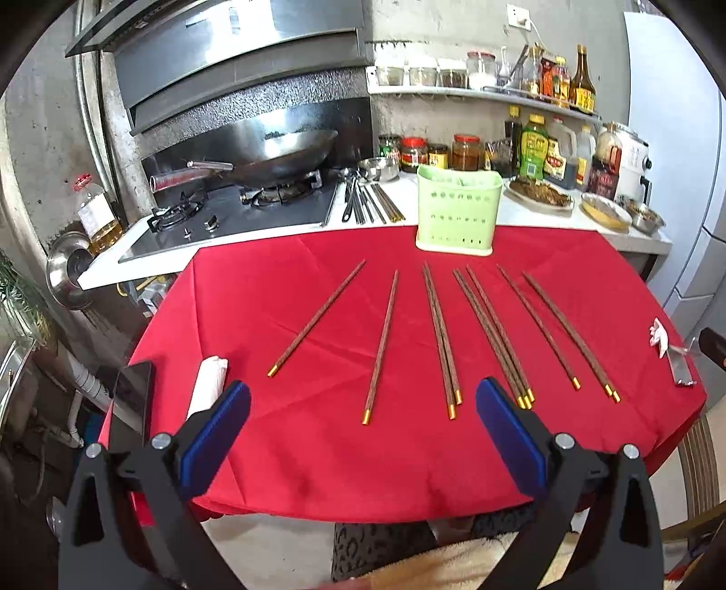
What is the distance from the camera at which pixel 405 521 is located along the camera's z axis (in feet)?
0.650

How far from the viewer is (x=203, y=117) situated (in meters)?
0.704

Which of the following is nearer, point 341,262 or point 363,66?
point 341,262

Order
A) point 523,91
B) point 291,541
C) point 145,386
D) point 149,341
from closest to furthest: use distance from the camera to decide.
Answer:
point 145,386
point 149,341
point 523,91
point 291,541

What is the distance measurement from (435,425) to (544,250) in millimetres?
417

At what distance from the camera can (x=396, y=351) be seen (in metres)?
0.336

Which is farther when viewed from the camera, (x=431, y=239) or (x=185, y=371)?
(x=431, y=239)

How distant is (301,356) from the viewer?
34.2 centimetres

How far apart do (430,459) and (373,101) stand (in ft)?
3.042

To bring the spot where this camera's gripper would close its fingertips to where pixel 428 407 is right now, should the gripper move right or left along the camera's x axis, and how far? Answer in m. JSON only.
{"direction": "right", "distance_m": 0.070}

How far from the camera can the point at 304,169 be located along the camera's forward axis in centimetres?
63.5

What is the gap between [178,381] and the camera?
1.045ft

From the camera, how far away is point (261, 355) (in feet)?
1.140

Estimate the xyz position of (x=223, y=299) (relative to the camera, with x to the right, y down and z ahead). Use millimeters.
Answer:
(-237, -12, 438)

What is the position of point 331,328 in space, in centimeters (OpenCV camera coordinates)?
(-4.1, 3.0, 37.2)

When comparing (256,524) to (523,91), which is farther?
(256,524)

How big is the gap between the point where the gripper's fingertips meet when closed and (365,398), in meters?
0.176

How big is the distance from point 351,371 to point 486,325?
0.184 m

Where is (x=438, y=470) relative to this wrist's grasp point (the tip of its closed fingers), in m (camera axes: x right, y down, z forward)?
(0.073, 0.123, 0.098)

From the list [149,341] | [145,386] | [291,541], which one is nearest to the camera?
[145,386]

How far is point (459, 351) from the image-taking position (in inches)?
12.80

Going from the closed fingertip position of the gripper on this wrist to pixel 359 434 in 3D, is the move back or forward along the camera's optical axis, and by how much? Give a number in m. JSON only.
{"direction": "forward", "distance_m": 0.134}

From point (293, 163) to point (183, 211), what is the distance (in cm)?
45.4

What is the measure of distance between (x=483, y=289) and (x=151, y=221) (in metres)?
0.937

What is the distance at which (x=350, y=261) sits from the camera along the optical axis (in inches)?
18.78

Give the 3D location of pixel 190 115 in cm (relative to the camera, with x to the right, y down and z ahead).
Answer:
(-61.6, -68.4, 68.8)

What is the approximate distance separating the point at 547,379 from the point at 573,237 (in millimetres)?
415
